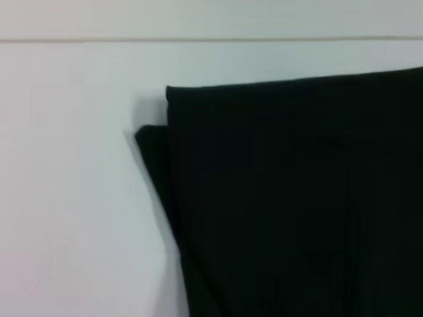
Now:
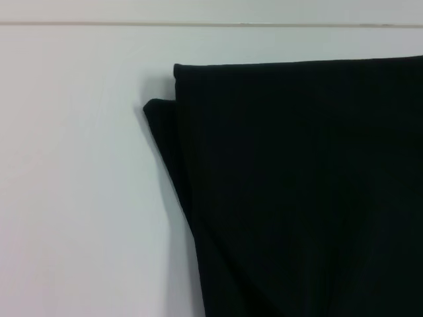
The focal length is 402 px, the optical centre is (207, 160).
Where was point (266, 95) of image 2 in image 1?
[261, 114]
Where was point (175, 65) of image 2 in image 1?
[167, 87]
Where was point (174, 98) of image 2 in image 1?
[166, 123]
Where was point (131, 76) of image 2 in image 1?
[122, 98]
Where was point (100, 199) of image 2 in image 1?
[87, 231]
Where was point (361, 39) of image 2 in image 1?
[362, 50]
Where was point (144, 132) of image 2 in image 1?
[135, 158]
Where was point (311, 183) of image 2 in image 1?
[308, 208]
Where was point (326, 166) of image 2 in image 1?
[324, 189]
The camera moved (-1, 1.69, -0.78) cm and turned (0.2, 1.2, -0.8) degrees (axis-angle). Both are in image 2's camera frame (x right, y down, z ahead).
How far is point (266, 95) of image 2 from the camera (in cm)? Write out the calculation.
In image 1: (261, 114)
Lens distortion: small
With the camera's turn undone = (261, 114) rotated by (-0.2, -1.2, 0.8) degrees = (253, 116)
Disparity in y = 116 − 95 = 21 px
Pixels from centre = 116 − 160 = -44 px
Depth = (focal length × move down − pixels from centre × move ahead) ÷ disparity = (402 × 1.69 − (-44) × (-0.78)) ÷ 21 = (679.38 − 34.32) ÷ 21 = 645.06 ÷ 21 = 30.7 cm
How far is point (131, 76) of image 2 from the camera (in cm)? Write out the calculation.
In image 1: (122, 98)
Lens distortion: small
With the camera's turn undone = (122, 98) rotated by (-0.2, -1.2, 0.8) degrees = (114, 98)
Disparity in y = 98 − 76 = 22 px
Pixels from centre = 98 − 160 = -62 px
Depth = (focal length × move down − pixels from centre × move ahead) ÷ disparity = (402 × 1.69 − (-62) × (-0.78)) ÷ 22 = (679.38 − 48.36) ÷ 22 = 631.02 ÷ 22 = 28.7 cm
